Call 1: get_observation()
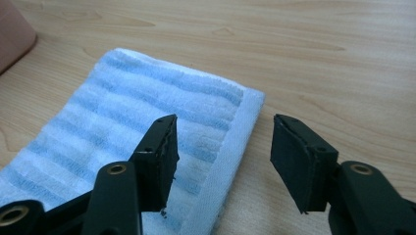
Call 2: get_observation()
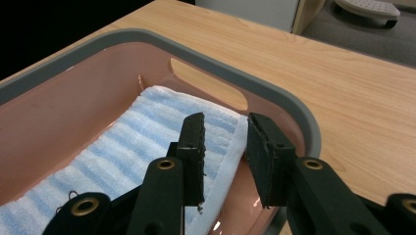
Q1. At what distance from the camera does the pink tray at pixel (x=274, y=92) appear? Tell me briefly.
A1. Estimated at 13.0 cm.

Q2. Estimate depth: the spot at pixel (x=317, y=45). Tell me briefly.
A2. Approximately 30.8 cm.

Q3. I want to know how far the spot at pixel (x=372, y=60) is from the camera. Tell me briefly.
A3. About 28.1 cm.

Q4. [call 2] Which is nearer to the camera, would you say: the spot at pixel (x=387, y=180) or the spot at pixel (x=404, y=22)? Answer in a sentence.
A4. That's the spot at pixel (x=387, y=180).

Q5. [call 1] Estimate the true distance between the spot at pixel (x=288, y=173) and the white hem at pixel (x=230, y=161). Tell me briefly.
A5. approx 3.0 cm

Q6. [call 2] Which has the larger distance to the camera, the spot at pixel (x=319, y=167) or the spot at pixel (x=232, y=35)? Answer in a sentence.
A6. The spot at pixel (x=232, y=35) is further.

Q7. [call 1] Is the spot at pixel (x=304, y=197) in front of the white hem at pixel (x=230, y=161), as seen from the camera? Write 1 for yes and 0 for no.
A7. 1

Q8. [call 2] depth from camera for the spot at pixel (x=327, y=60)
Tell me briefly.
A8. Depth: 28.5 cm.

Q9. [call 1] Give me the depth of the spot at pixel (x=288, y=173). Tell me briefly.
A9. Close to 8.4 cm.

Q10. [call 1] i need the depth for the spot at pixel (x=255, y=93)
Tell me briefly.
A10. About 12.4 cm.

